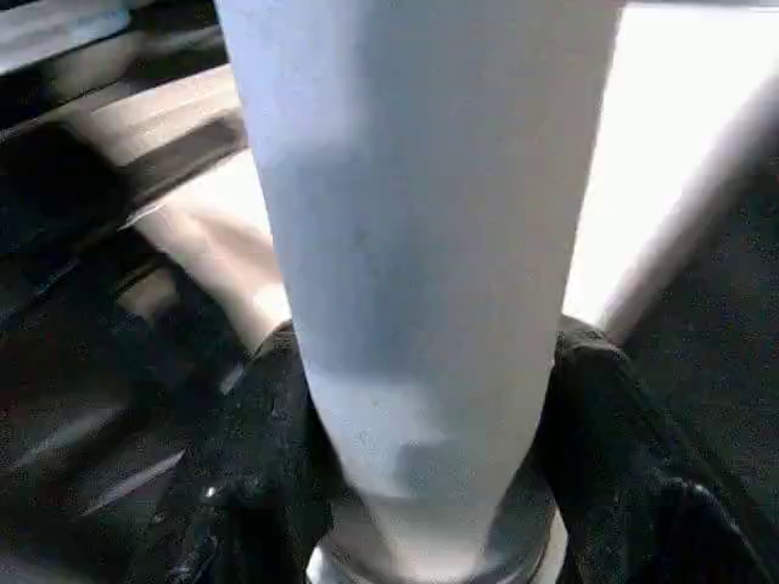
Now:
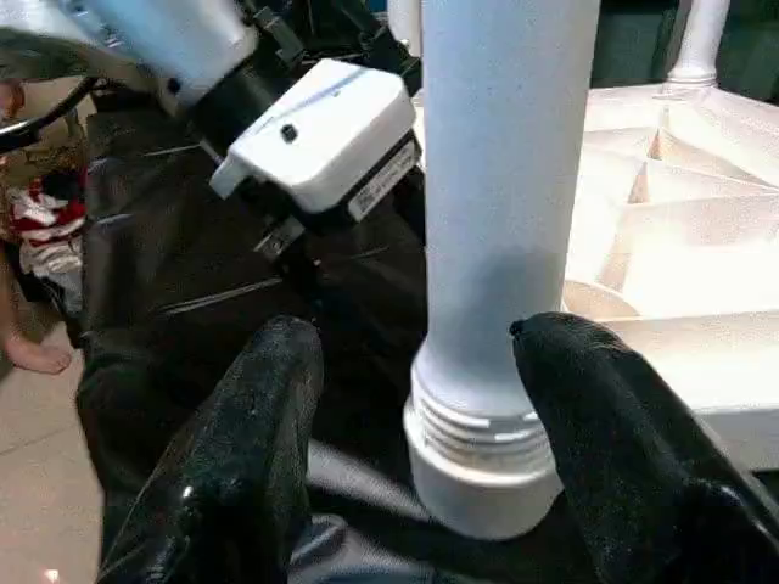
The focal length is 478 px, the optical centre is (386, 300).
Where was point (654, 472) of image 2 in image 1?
on the gripper
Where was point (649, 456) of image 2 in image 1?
on the gripper
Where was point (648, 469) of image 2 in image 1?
on the gripper
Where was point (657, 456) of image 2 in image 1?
on the gripper
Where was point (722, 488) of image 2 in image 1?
on the gripper
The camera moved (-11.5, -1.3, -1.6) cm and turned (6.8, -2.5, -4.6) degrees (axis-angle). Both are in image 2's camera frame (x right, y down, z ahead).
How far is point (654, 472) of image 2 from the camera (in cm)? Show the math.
Same point in image 1: it moves with the camera, so can't triangulate
Depth by eye ≈ 6.7 cm
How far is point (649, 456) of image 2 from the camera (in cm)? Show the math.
Same point in image 1: it moves with the camera, so can't triangulate
Depth by eye ≈ 6.8 cm
